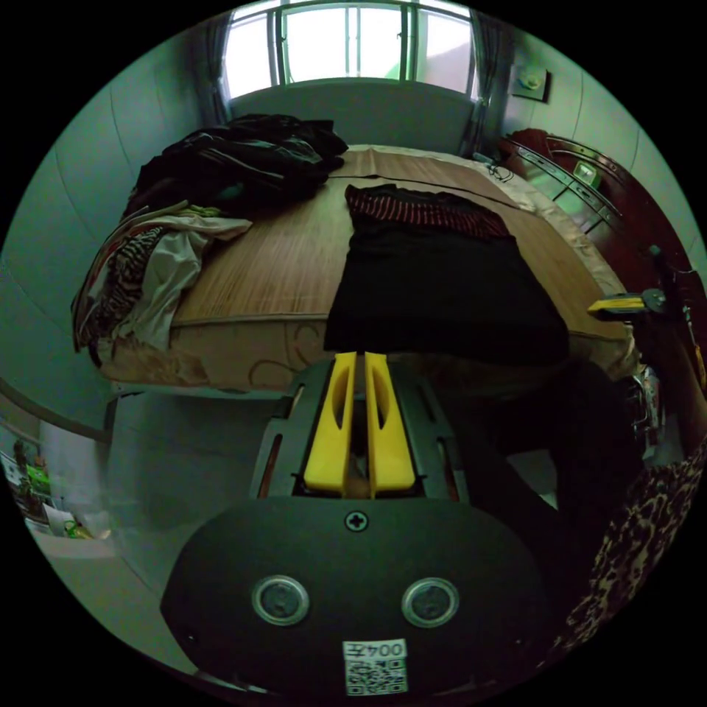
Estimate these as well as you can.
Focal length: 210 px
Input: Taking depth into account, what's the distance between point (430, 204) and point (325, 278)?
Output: Roughly 20.8in.
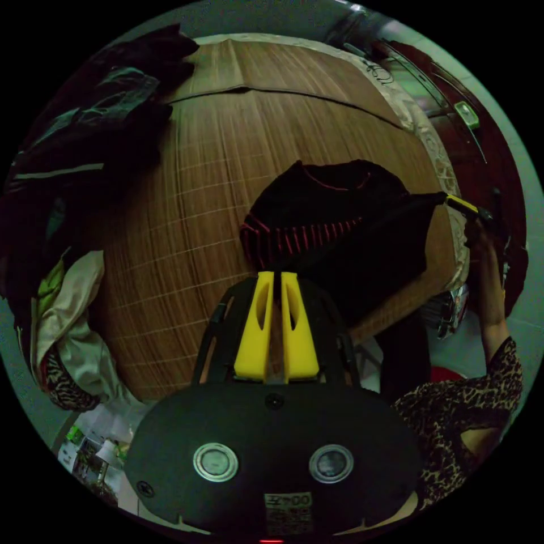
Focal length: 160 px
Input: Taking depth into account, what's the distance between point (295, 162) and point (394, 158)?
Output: Roughly 17.5in.
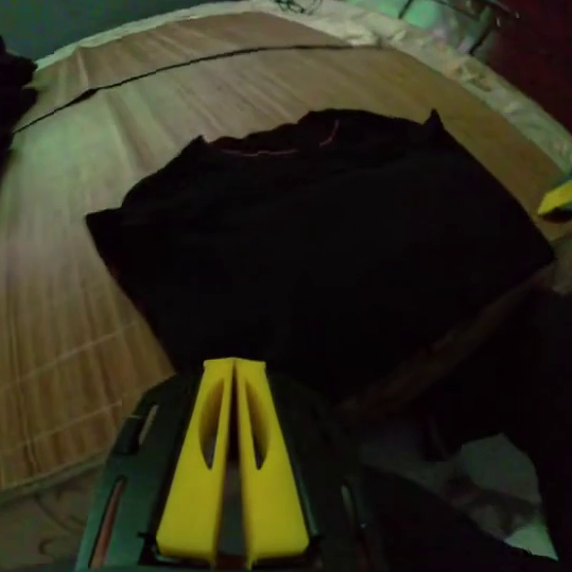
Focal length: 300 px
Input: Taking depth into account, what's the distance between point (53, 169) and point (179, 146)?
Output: Roughly 9.2in.
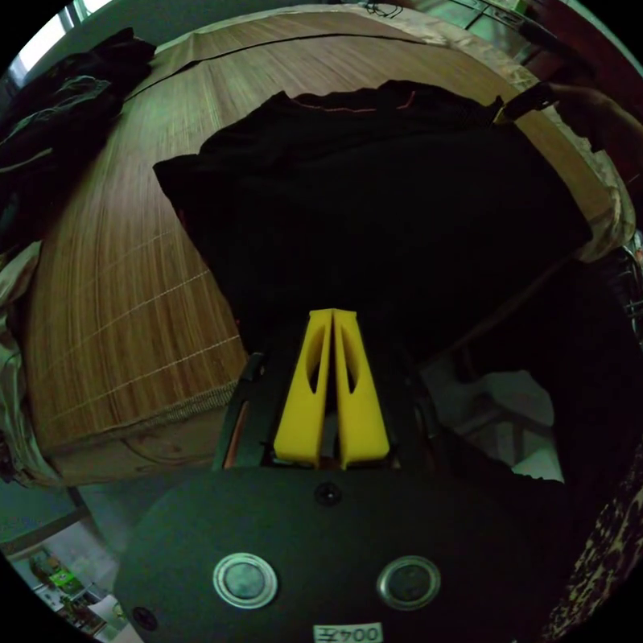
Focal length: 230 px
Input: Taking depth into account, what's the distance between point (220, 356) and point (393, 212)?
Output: Roughly 8.4in.
